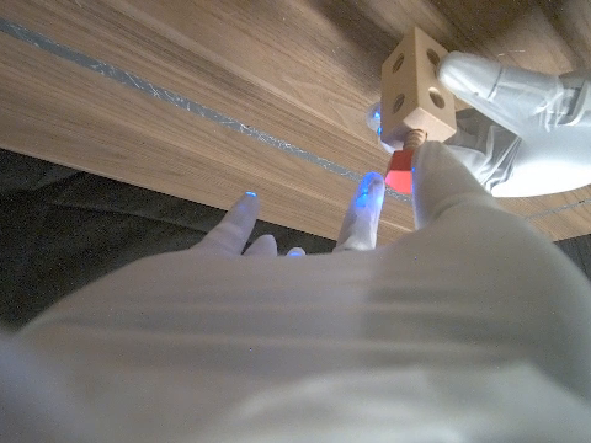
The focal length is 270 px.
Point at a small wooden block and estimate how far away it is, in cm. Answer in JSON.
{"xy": [416, 103], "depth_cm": 14.1}
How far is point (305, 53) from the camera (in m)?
0.267
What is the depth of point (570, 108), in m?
0.153
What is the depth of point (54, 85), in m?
0.306
